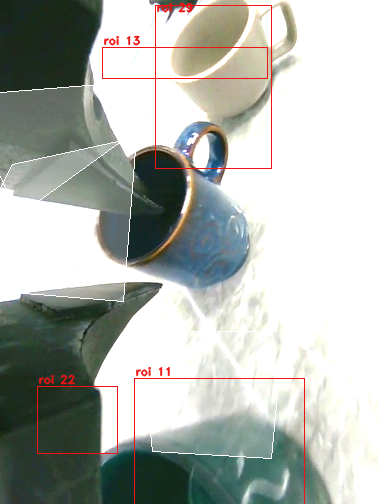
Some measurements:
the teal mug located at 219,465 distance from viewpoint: 10.2 cm
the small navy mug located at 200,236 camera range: 14.8 cm
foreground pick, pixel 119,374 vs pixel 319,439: pixel 319,439
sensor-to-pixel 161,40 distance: 31.7 cm
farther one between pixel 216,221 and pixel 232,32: pixel 232,32
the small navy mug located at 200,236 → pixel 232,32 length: 15.8 cm
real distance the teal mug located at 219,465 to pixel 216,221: 10.2 cm
